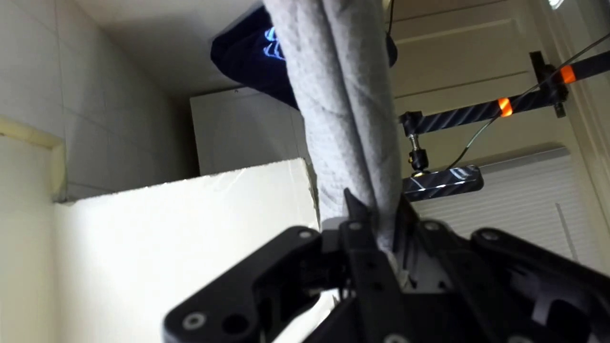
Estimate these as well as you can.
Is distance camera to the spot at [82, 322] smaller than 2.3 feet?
Yes.
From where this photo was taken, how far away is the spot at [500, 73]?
5.1 feet.
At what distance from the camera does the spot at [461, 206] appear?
4.7 feet.
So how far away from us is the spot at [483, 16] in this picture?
5.3 feet.
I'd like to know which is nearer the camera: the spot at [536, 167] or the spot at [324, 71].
The spot at [324, 71].
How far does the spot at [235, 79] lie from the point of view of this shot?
2.4 feet.
